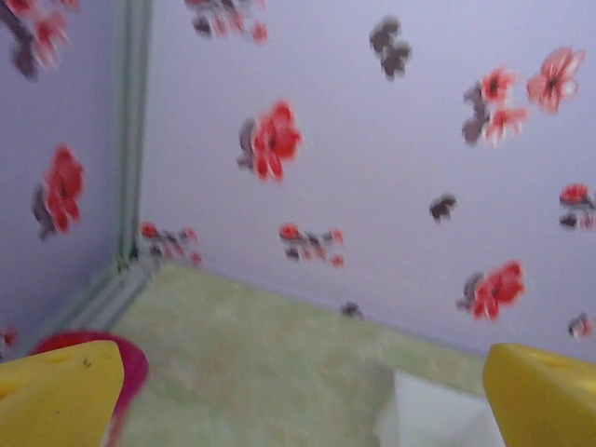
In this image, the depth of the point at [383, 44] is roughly 449 mm.
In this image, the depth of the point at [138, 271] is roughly 601 mm.
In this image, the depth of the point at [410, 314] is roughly 628 mm.
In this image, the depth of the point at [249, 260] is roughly 625 mm.
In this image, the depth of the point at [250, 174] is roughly 553 mm.
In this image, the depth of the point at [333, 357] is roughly 529 mm.
